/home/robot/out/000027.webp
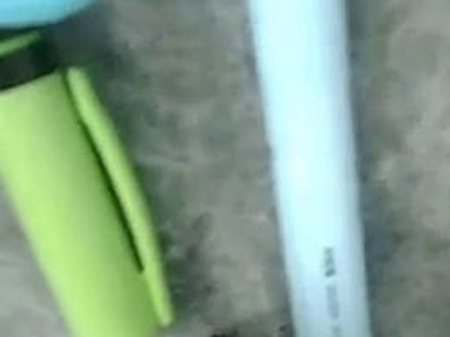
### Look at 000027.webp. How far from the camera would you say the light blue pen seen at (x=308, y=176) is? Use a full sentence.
From where the picture was taken, the light blue pen seen at (x=308, y=176) is about 100 mm away.

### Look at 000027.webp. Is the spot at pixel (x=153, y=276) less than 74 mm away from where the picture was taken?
nope

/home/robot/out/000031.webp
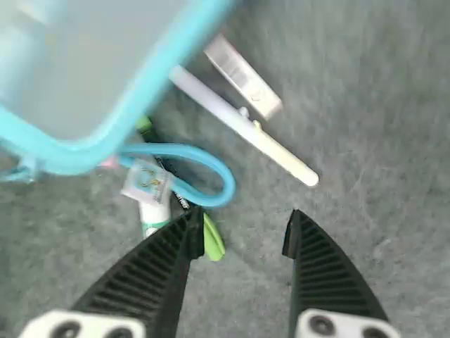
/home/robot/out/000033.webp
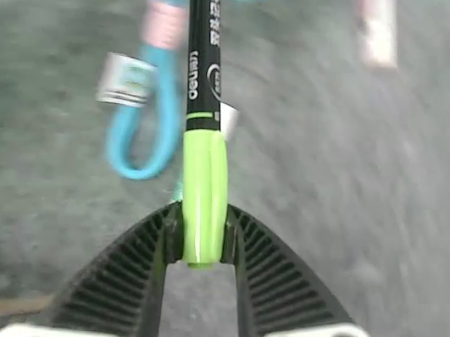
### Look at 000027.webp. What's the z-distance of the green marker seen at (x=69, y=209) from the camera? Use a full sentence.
Along the camera's viewing axis, the green marker seen at (x=69, y=209) is 103 mm out.

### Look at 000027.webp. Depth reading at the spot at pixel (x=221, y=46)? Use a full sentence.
The estimated depth of the spot at pixel (x=221, y=46) from the camera is 105 mm.

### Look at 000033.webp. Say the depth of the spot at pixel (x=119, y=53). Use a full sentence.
The estimated depth of the spot at pixel (x=119, y=53) from the camera is 247 mm.

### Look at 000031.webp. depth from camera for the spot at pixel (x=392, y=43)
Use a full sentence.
The spot at pixel (x=392, y=43) appears at a camera distance of 229 mm.

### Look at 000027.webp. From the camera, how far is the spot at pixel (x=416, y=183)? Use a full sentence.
Seen from the camera, the spot at pixel (x=416, y=183) lies at a depth of 108 mm.

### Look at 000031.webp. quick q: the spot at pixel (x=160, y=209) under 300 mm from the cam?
yep

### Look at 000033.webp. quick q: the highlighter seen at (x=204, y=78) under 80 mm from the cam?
nope

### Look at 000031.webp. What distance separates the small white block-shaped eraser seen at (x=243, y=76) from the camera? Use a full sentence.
The camera is separated from the small white block-shaped eraser seen at (x=243, y=76) by 224 mm.

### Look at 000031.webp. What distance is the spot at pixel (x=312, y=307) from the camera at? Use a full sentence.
Relative to the camera, the spot at pixel (x=312, y=307) sits at a depth of 82 mm.

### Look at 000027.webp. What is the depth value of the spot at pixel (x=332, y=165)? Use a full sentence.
The spot at pixel (x=332, y=165) appears at a camera distance of 100 mm.

